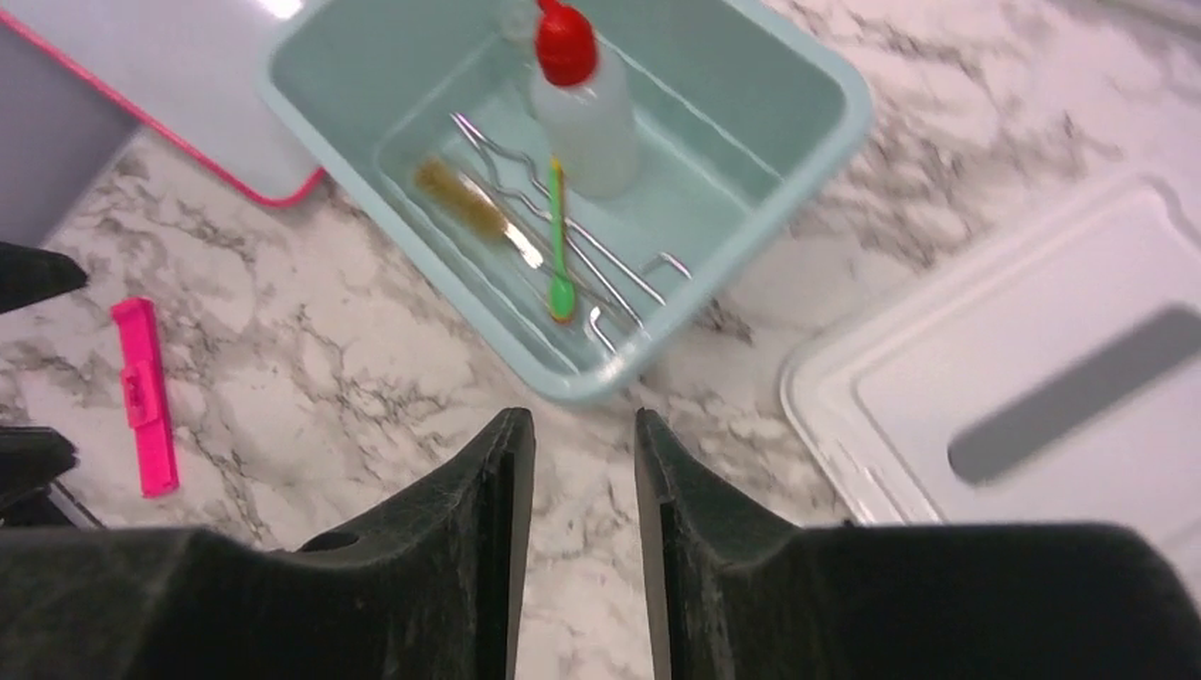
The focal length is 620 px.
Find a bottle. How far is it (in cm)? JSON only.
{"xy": [581, 106], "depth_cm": 35.2}
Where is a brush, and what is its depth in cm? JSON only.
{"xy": [473, 213], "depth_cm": 45.3}
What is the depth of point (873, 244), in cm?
41.2
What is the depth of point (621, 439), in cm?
41.0
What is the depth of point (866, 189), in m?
0.422
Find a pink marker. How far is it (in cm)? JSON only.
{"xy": [143, 398], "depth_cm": 46.4}
